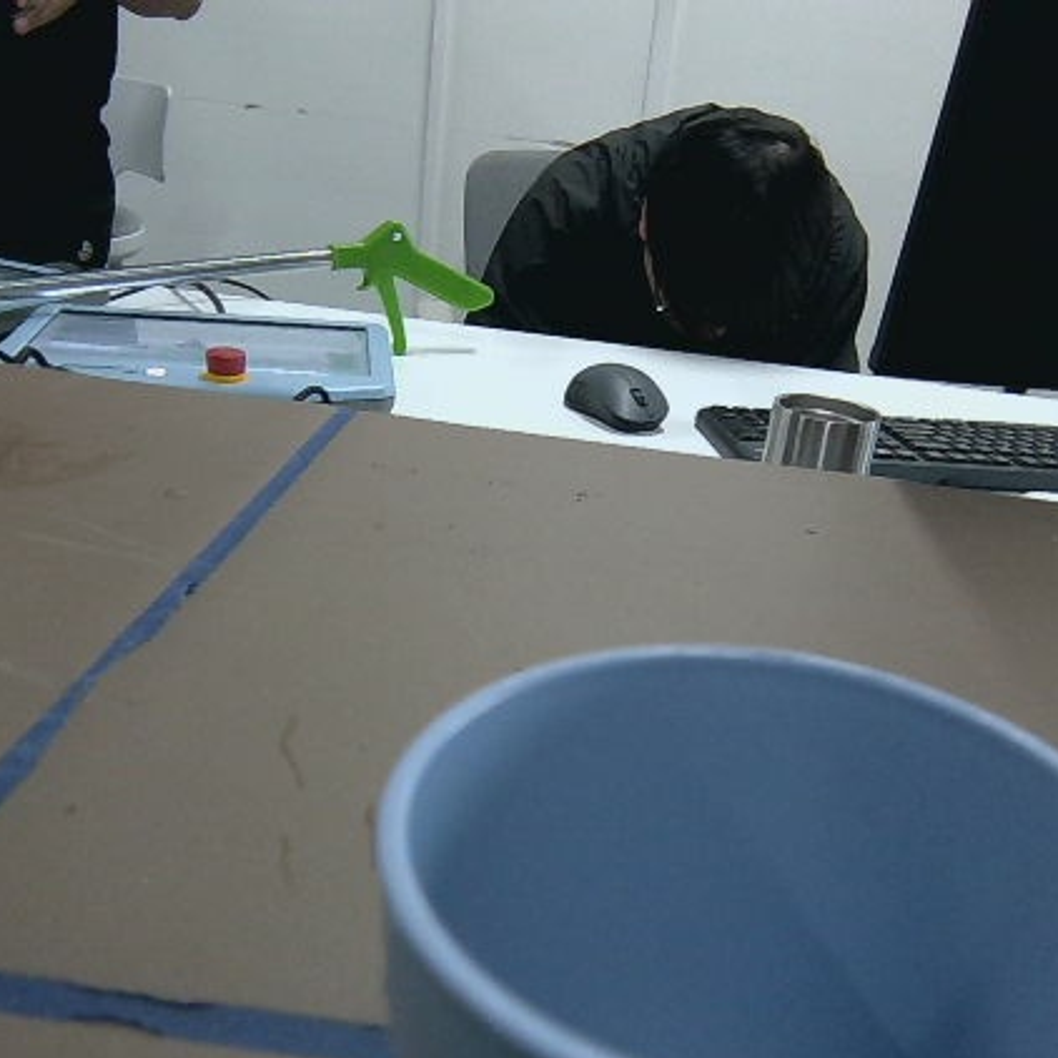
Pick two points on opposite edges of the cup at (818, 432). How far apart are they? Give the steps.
Actual size ≈ 5.6 cm
Opposite edges: (767, 425), (873, 440)
Size in the image = sqrt((873 - 767)^2 + (440 - 425)^2) = 107 px
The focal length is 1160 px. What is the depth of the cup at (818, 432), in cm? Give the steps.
Depth = focal length * actual size / size in the image = 1160 * 5.6 / 107 = 60.7 cm
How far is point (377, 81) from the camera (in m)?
2.31
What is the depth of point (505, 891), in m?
0.15
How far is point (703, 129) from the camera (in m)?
1.23
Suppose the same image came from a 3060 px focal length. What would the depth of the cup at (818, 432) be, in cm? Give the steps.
Depth = focal length * actual size / size in the image = 3060 * 5.6 / 107 = 160.1 cm
